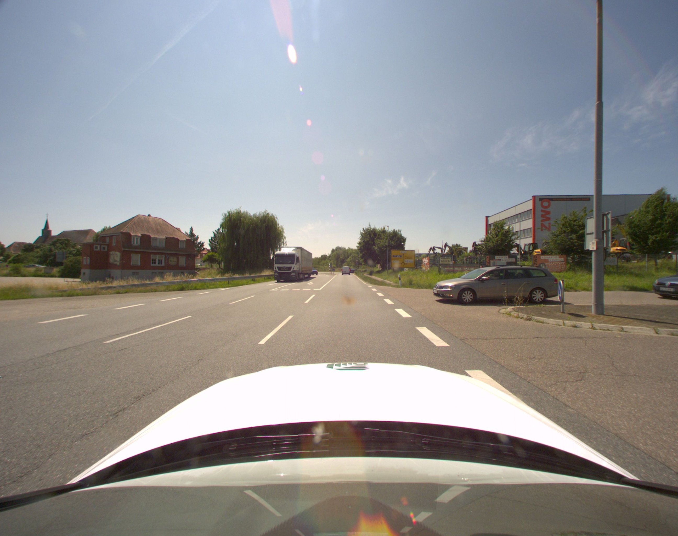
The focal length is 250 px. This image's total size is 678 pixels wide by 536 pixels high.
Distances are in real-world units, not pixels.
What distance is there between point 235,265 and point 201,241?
23.8 m

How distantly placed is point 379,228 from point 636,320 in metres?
52.3

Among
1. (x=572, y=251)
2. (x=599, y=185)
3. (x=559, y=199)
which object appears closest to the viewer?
(x=599, y=185)

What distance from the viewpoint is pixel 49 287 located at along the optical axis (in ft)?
59.6

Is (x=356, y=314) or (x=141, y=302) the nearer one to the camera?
(x=356, y=314)

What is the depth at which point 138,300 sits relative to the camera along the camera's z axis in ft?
41.7

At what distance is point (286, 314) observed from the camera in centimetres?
826

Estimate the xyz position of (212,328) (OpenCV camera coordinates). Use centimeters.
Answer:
(-339, 157, 655)

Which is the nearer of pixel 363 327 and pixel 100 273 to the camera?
pixel 363 327

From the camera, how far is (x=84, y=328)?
21.8 feet

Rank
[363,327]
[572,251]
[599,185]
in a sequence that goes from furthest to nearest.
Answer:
[572,251] > [599,185] > [363,327]

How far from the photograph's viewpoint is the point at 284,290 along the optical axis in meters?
17.1

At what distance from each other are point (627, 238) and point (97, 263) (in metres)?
76.7

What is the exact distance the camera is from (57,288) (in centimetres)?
1725

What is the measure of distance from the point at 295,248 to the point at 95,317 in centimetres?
2197

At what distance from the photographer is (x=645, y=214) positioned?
25623 millimetres

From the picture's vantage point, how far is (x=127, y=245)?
45.2m

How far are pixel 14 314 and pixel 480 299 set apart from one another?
17.9 m

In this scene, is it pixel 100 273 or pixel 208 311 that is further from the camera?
pixel 100 273

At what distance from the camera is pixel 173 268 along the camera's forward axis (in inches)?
2045

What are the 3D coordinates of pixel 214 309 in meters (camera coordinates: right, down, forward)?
(-4.96, 1.61, 9.71)

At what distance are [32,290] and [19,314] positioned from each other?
11.6 meters

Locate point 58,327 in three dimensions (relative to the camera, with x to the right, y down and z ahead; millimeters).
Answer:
(-7786, 1647, 6915)
